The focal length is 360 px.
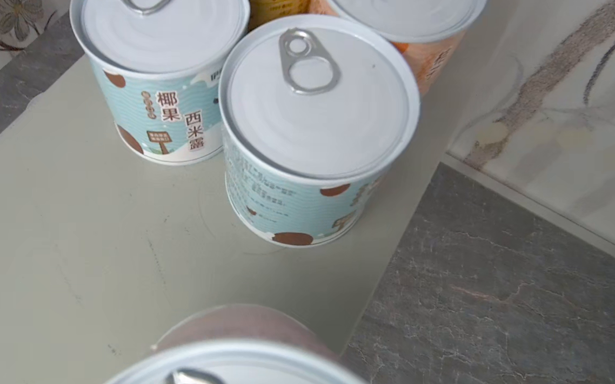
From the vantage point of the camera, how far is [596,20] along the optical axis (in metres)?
0.492

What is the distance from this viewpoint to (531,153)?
639 millimetres

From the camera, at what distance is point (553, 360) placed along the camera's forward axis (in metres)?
0.549

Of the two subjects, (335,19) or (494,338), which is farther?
(494,338)

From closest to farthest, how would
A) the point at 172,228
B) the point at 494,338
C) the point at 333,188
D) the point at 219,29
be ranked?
the point at 333,188 < the point at 219,29 < the point at 172,228 < the point at 494,338

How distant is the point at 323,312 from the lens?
16.9cm

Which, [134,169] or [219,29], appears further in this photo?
[134,169]

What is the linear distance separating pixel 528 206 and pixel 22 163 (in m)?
0.692

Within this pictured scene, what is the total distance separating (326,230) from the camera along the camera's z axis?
0.167 m

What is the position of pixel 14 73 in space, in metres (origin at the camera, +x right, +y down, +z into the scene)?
(-0.534, -0.207, 0.597)

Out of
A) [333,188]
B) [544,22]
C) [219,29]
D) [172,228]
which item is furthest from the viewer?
[544,22]

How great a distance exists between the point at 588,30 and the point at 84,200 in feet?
1.857

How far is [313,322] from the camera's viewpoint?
166 mm

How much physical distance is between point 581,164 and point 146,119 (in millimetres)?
648

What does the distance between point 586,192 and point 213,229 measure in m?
0.652

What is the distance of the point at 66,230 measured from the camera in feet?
0.532

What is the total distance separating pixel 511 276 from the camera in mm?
594

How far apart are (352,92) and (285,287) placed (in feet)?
0.277

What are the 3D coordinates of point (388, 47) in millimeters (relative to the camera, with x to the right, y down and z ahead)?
(30, -53, 160)

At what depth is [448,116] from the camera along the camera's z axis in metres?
0.234

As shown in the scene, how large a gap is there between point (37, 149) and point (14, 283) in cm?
7.0

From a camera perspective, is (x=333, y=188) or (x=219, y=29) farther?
(x=219, y=29)

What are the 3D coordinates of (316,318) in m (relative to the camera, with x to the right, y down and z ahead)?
(0.004, 0.054, 0.167)
